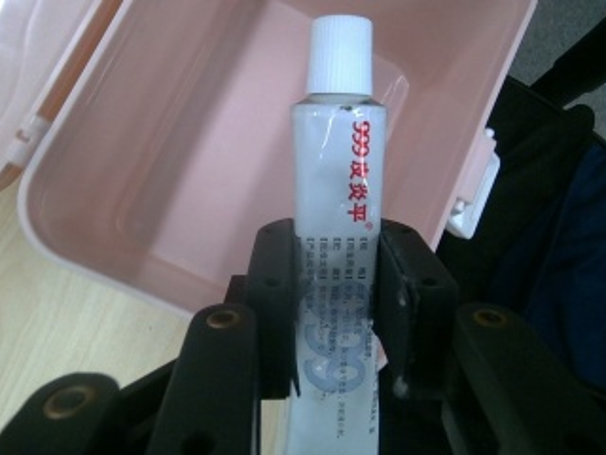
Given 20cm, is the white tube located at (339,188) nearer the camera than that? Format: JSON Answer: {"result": true}
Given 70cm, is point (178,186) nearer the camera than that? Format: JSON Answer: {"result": true}
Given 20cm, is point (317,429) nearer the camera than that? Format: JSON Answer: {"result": true}
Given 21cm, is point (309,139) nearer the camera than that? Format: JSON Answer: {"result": true}
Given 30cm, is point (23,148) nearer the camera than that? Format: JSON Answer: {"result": true}
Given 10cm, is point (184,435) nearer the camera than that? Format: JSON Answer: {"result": true}
